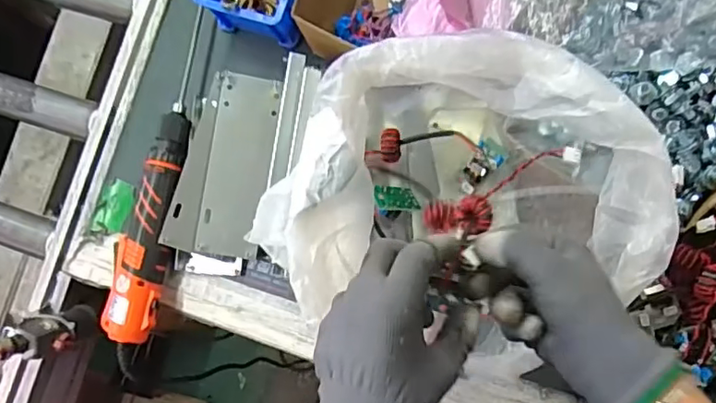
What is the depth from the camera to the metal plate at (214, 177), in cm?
57.1
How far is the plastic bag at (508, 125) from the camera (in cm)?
44.6
